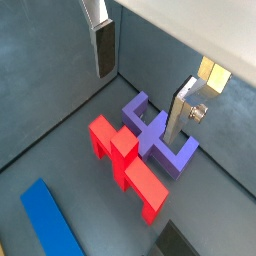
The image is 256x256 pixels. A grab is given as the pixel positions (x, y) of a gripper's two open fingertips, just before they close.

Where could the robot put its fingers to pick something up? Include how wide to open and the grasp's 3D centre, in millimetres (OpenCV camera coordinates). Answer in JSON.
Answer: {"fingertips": [[112, 179], [136, 135]], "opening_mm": 71, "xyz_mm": [1, 32, 248]}

